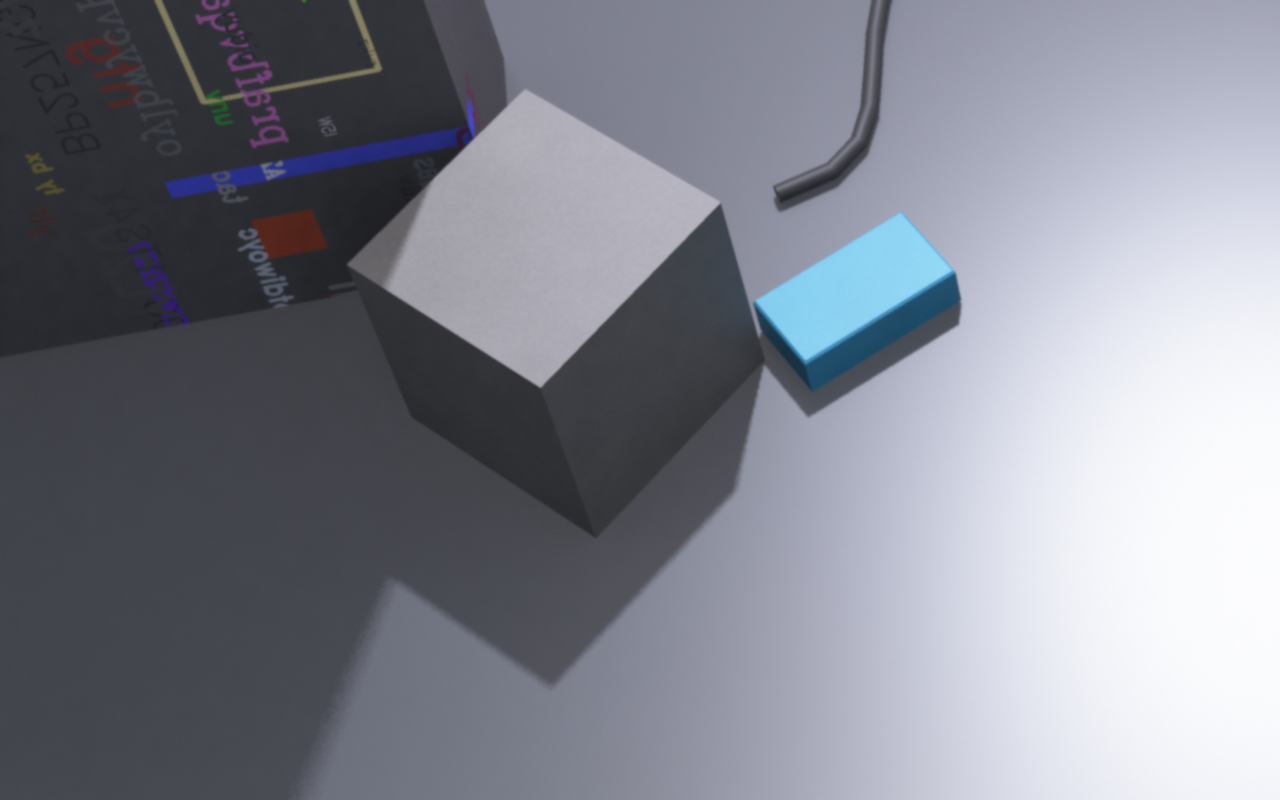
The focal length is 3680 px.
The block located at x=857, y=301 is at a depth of 71 cm.
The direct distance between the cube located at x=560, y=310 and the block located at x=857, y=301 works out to 7 cm.
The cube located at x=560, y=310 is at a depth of 67 cm.
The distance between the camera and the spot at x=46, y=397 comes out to 75 cm.
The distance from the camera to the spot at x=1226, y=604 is 67 cm.
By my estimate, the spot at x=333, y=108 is 70 cm from the camera.
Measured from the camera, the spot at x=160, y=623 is 71 cm away.
